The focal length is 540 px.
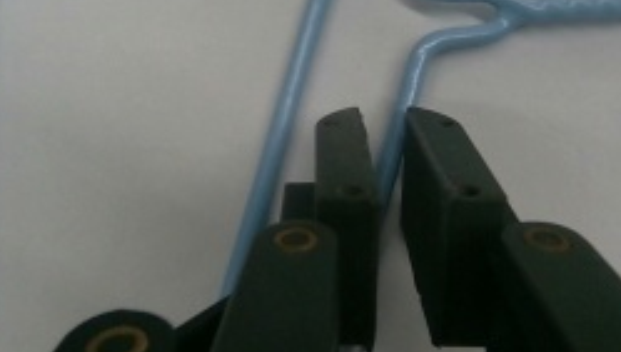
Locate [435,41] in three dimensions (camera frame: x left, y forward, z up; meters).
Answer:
(-0.026, 0.111, 0.028)

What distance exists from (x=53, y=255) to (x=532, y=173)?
3.94 inches

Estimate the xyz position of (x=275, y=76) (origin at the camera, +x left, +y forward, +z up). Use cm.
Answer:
(0.7, 11.4, 2.1)

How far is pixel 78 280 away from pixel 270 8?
6.9cm

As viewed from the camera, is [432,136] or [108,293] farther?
[108,293]

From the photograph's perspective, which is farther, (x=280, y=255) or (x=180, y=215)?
(x=180, y=215)

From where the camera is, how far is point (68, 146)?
0.382 ft

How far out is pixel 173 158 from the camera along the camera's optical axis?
4.52 inches

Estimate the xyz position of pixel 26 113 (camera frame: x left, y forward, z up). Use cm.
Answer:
(6.1, 11.7, 1.3)

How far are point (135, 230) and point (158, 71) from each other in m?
0.034

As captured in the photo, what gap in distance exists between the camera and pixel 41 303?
115 millimetres

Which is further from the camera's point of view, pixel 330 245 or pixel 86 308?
pixel 86 308

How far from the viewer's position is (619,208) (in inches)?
4.25

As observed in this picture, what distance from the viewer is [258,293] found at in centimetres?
5.9

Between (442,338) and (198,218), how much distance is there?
0.190 ft

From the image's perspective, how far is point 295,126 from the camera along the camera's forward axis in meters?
0.113

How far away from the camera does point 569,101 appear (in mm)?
110

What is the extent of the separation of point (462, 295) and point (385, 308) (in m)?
0.040

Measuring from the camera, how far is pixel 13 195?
0.117 m

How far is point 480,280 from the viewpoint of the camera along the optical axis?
0.233 feet

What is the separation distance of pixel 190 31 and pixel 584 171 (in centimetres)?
8.8
